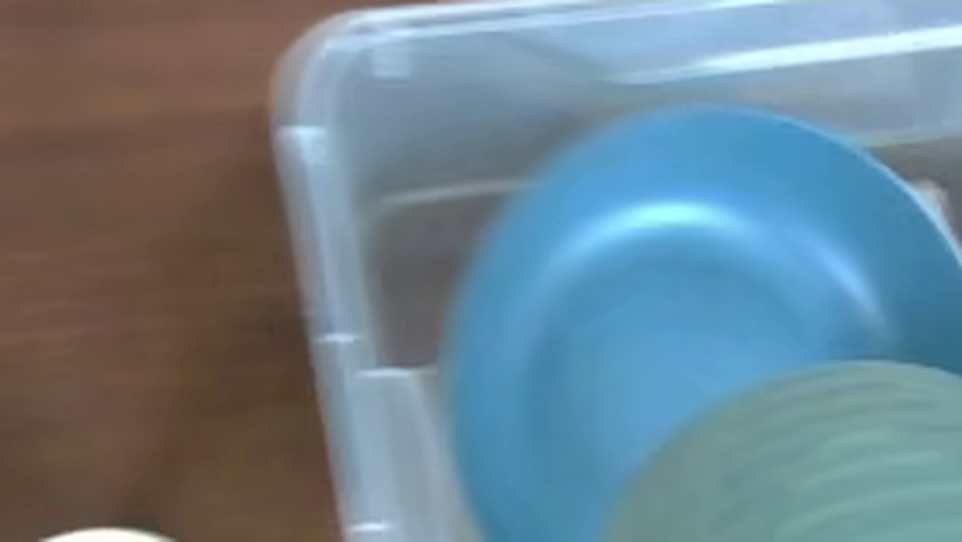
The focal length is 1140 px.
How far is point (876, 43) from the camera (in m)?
0.373
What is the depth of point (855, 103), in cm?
42.6
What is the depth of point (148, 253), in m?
0.427
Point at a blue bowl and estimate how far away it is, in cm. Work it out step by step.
Pixel: (715, 253)
Endpoints: (455, 460), (906, 193)
Span in the image = √((906 − 455)² + (460 − 193)²) = 524 px
True span ≈ 18.7 cm
Distance = focal length × true span / span in the image = 1140 × 18.7 / 524 = 40.7 cm
